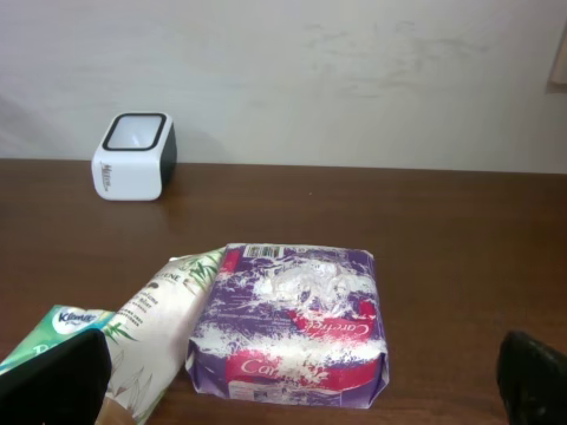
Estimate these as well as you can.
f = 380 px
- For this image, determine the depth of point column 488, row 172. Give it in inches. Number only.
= 23.8
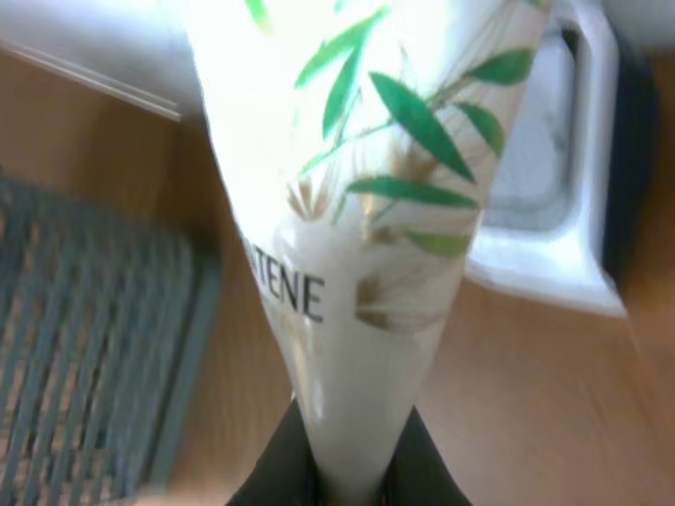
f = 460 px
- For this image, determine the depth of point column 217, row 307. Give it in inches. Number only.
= 22.7
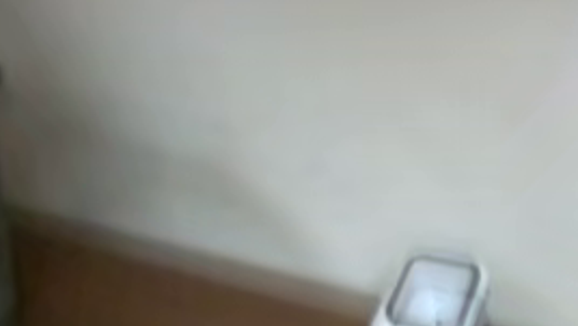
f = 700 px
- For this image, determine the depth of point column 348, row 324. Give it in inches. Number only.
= 29.2
